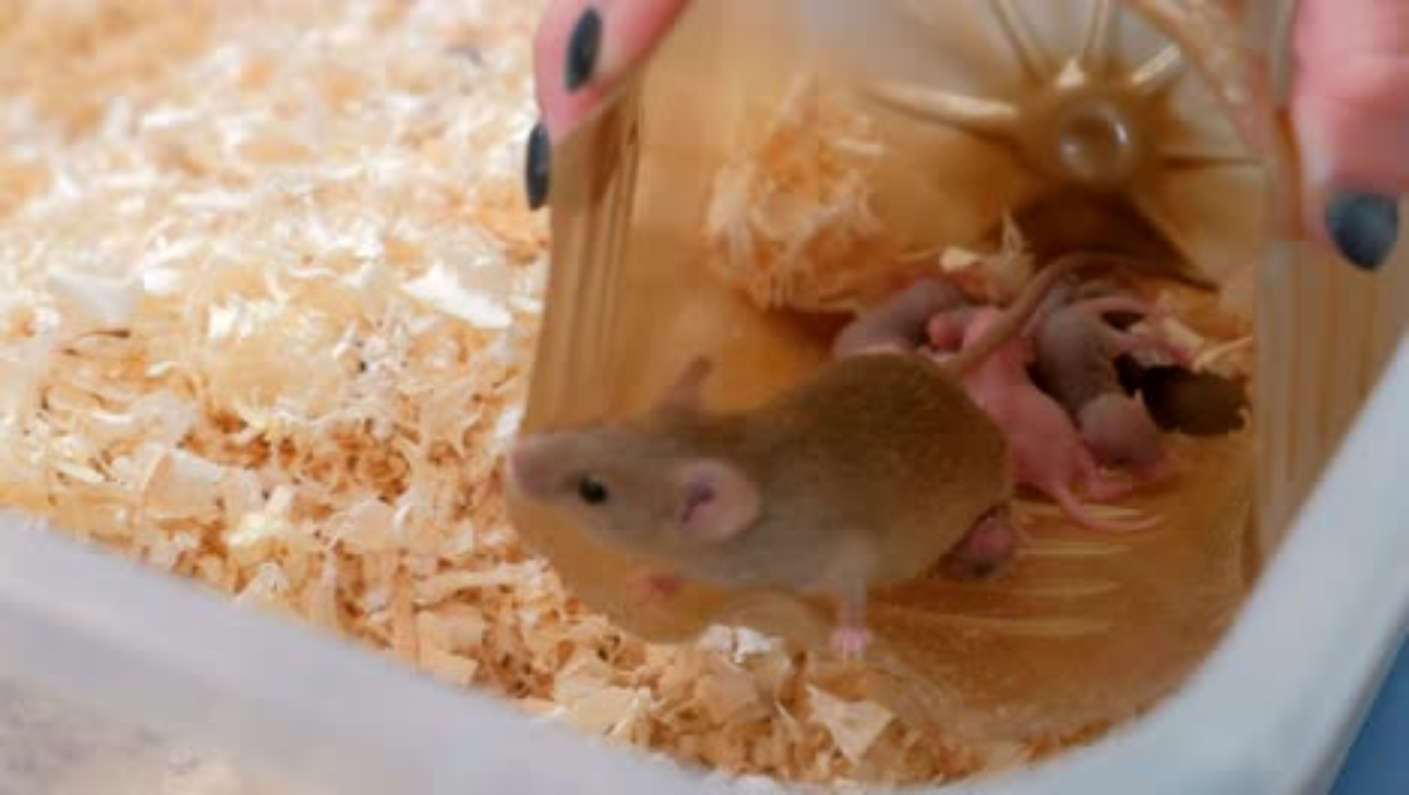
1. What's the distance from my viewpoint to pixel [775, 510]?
around 44.6 centimetres
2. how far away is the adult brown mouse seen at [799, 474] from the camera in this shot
around 44.8 centimetres
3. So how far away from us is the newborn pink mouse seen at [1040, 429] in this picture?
around 48.8 centimetres
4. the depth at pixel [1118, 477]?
around 49.0 centimetres
